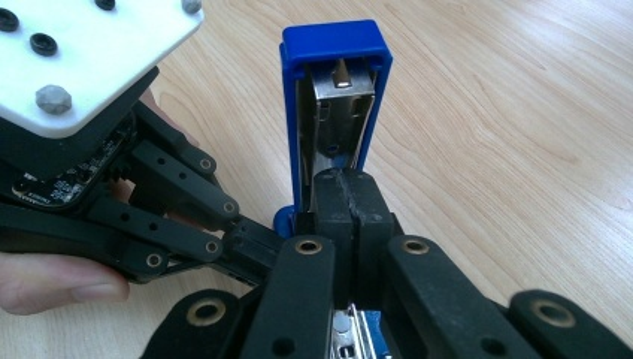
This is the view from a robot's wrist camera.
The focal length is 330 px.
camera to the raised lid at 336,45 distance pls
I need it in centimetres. Approx. 8.0 centimeters.
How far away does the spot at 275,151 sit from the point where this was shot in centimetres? Approx. 22.2 centimeters.
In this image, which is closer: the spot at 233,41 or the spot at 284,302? The spot at 284,302.
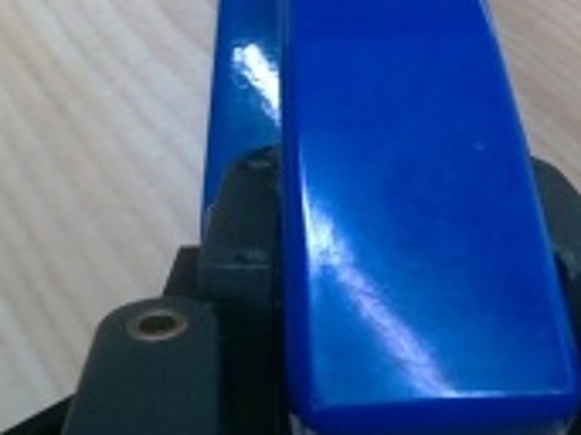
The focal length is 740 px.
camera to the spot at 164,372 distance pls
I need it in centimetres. Approx. 6.5 centimeters.
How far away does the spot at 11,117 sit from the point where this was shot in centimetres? Approx. 14.4 centimeters.
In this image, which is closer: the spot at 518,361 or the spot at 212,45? The spot at 518,361.
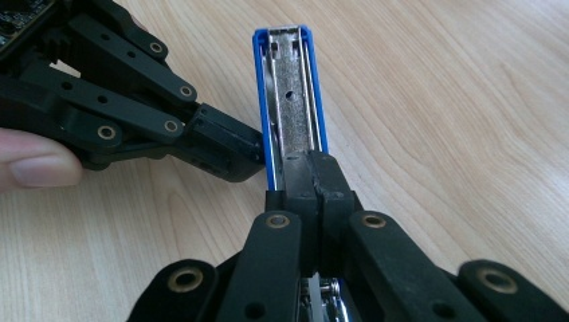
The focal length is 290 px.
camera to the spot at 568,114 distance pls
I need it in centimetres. Approx. 17.7 centimeters.
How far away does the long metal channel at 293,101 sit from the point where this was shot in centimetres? Approx. 10.2 centimeters.
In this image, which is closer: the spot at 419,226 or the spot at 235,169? The spot at 235,169.
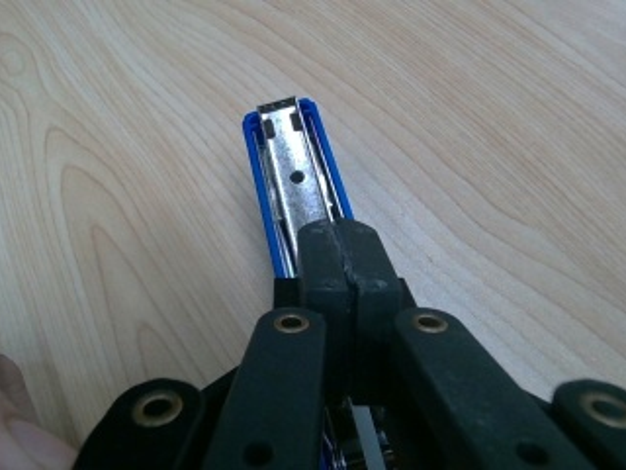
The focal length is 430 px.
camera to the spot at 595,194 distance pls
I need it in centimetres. Approx. 15.3 centimeters.
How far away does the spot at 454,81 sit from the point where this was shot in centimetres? Approx. 18.6 centimeters.
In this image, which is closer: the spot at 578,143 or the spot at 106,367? The spot at 106,367.
